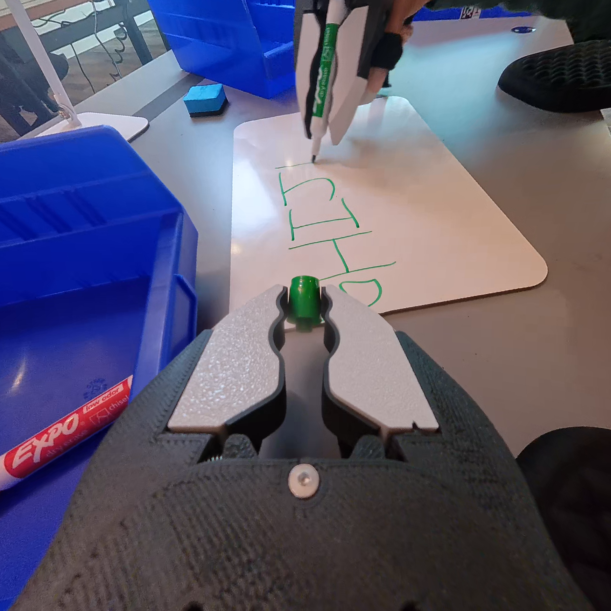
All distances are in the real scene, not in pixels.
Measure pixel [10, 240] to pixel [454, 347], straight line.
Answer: 0.301 m
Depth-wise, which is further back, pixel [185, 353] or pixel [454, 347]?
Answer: pixel [454, 347]
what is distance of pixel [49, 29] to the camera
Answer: 1.276 m
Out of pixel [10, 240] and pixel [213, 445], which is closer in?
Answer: pixel [213, 445]
